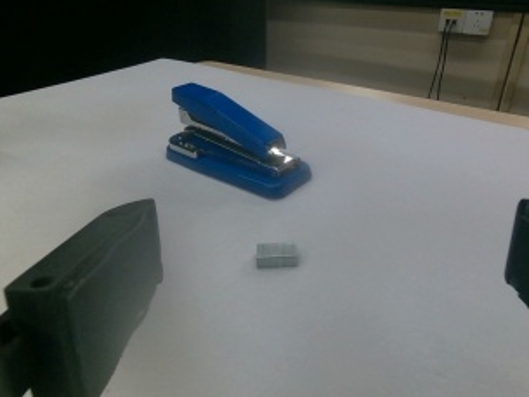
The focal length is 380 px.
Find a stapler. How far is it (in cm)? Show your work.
Pixel: (228, 146)
Edge pixels: (222, 181), (249, 111)
Span in the image = √((249 - 222)² + (181 - 111)²) = 75 px
Physical span ≈ 5.9 cm
Distance from the camera = focal length · physical span / span in the image = 380 · 5.9 / 75 = 29.9 cm
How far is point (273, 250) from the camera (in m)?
0.221
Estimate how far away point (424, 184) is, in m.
0.288
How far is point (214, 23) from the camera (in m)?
1.108
